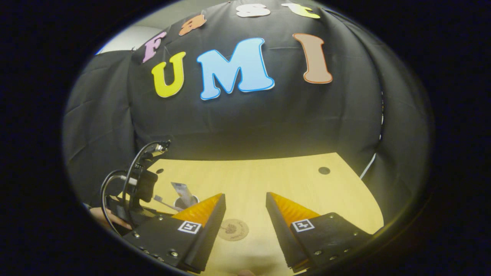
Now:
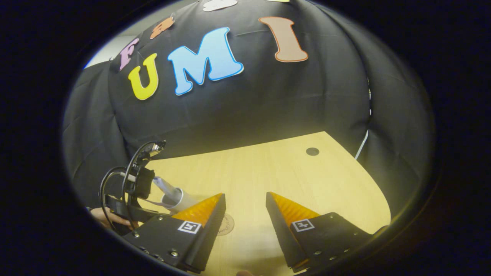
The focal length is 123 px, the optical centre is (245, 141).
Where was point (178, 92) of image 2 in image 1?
[203, 97]
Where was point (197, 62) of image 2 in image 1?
[228, 70]
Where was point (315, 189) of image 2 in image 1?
[324, 204]
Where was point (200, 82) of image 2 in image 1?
[229, 90]
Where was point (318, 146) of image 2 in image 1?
[329, 166]
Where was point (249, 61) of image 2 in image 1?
[280, 77]
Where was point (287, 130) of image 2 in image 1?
[303, 148]
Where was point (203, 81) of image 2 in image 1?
[232, 90]
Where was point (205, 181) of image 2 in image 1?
[219, 188]
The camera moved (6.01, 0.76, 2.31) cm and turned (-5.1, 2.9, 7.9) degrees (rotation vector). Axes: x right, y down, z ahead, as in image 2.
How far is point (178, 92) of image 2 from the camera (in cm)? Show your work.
Match in image 1: (203, 97)
Lens distortion: too large to triangulate
Estimated depth ≈ 51.1 cm
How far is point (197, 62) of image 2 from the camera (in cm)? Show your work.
Match in image 1: (228, 70)
Lens distortion: too large to triangulate
Estimated depth ≈ 41.1 cm
